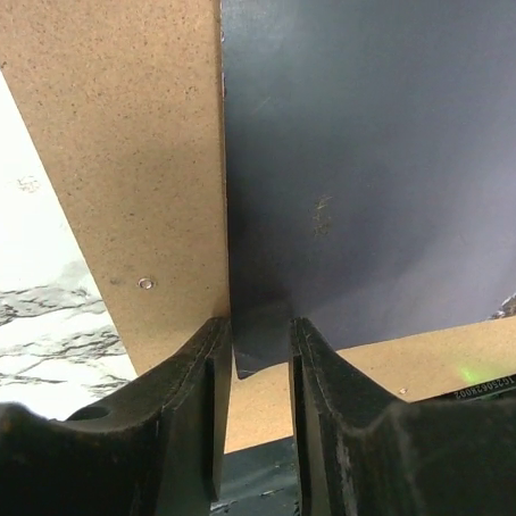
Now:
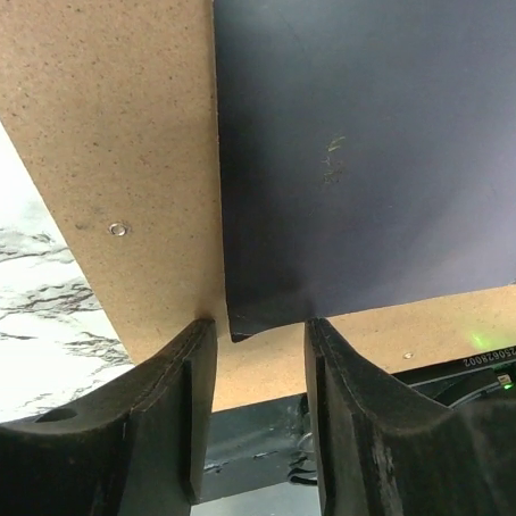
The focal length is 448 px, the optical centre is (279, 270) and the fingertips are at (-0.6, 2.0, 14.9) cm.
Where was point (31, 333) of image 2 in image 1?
[61, 377]
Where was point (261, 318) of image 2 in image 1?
[264, 356]
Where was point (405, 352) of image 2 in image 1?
[399, 388]
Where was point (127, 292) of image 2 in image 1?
[150, 339]
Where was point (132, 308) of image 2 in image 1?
[153, 354]
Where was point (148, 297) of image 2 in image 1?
[168, 342]
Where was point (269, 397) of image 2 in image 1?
[276, 437]
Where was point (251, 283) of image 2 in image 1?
[254, 323]
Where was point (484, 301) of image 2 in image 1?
[467, 336]
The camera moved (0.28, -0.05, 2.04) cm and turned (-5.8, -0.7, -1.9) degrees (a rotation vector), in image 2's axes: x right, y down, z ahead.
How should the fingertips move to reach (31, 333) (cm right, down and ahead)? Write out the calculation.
Same point in image 1: (61, 377)
Lens distortion: small
With the camera's turn undone = (61, 377) rotated by (5.8, 0.7, 1.9) degrees = (69, 323)
Parallax in x = 69 − 31 = 38 px
Pixels from centre = 69 − 279 = -210 px
Depth = (focal length × move right − pixels from centre × move ahead) / parallax = (448 × 0.28 − (-210) × 2.04) / 38 = (125.44 − (-428.4)) / 38 = 553.84 / 38 = 14.6 cm
Right of the camera = (x − centre x) × depth / focal length = (31 − 279) × 14.6 / 448 = -8.1 cm
Down from the camera = (y − centre y) × depth / focal length = (333 − 270) × 14.6 / 448 = 2.1 cm
From the fingertips = (right, down, depth) − fingertips = (-8.1, 2.1, 14.6) − (-0.6, 2.0, 14.9) = (-7.5, 0.1, -0.3) cm
Would the fingertips close on that exact spot? no
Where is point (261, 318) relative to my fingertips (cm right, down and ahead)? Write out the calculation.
Same point in image 1: (264, 356)
Lens distortion: small
With the camera's turn undone = (264, 356) rotated by (5.8, 0.7, 1.9) degrees = (268, 309)
Parallax in y = 309 − 318 = -9 px, too small to triangulate
Estimated depth ≈ 15.2 cm
Right of the camera = (x − centre x) × depth / focal length = (261 − 279) × 15.2 / 448 = -0.6 cm
Down from the camera = (y − centre y) × depth / focal length = (318 − 270) × 15.2 / 448 = 1.6 cm
From the fingertips = (right, down, depth) − fingertips = (-0.6, 1.6, 15.2) − (-0.6, 2.0, 14.9) = (0.0, -0.4, 0.3) cm
Would the fingertips close on that exact spot? yes
